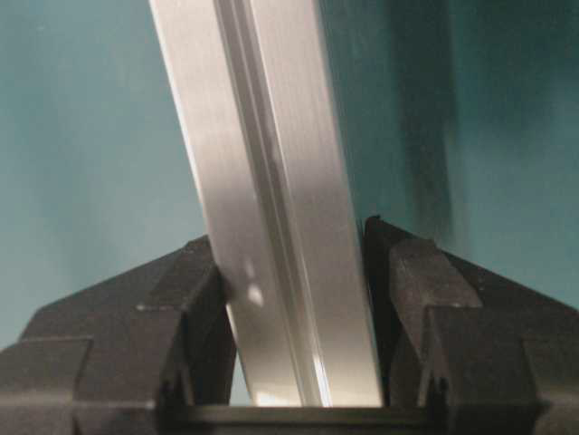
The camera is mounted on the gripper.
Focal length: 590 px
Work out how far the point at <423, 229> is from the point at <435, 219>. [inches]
roughly 0.2 inches
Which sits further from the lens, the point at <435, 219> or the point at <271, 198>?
the point at <435, 219>
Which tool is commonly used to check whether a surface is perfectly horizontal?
A spirit level
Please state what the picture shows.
A long, silvery metallic object with a groove along its length lies between the dark fingers of a gripper, against a blue-green background.
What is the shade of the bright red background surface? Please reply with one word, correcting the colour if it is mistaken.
Teal
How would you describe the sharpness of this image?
The image is somewhat soft and lacks fine detail.
